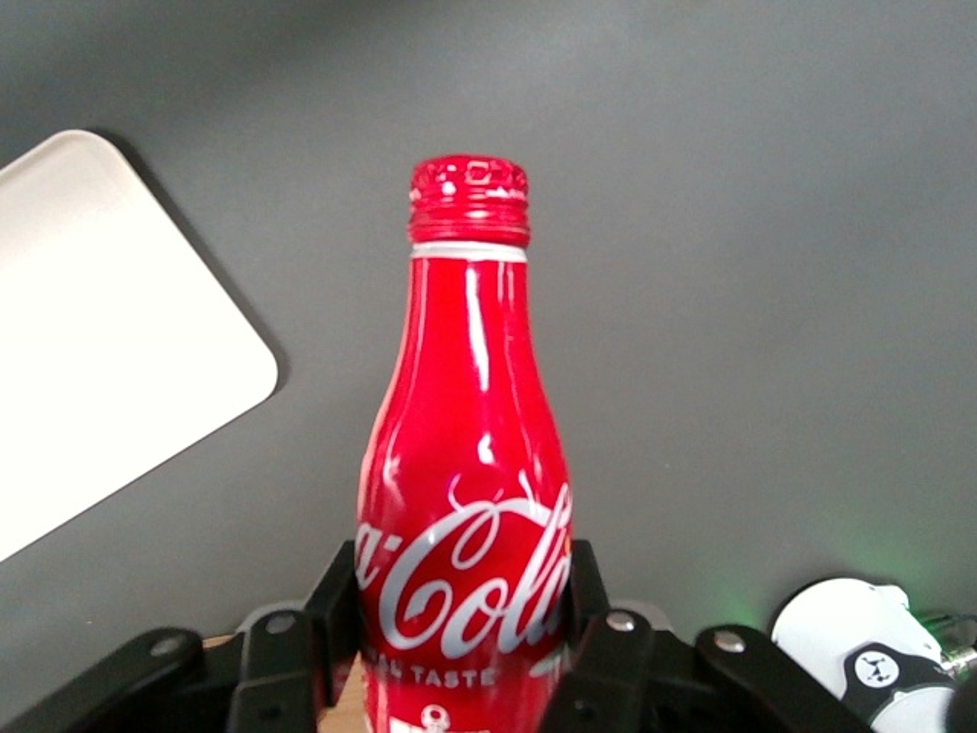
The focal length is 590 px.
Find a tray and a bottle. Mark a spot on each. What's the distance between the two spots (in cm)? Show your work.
Tray: at (121, 319), depth: about 51.8 cm
Bottle: at (464, 458), depth: about 10.8 cm
Offset in the image plane: about 33.2 cm
Depth offset = 51.8 - 10.8 = 41.0 cm
Total distance = sqrt(offset in the image plane^2 + depth offset^2) = sqrt(33.2^2 + 41.0^2) = 52.8 cm
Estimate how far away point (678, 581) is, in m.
0.659
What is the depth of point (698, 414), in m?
0.603
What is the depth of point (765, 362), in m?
0.595
